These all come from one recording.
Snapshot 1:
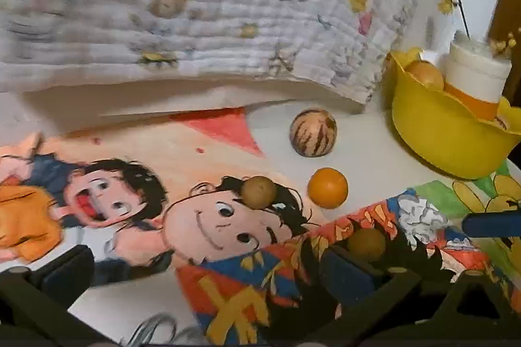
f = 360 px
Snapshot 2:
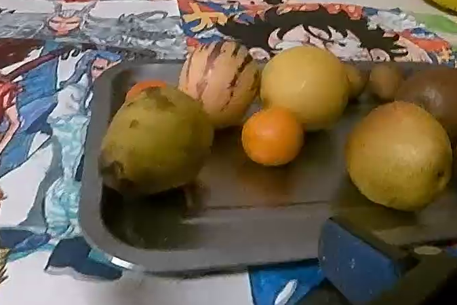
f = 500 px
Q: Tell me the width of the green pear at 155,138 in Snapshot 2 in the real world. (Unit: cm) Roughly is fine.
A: 5 cm
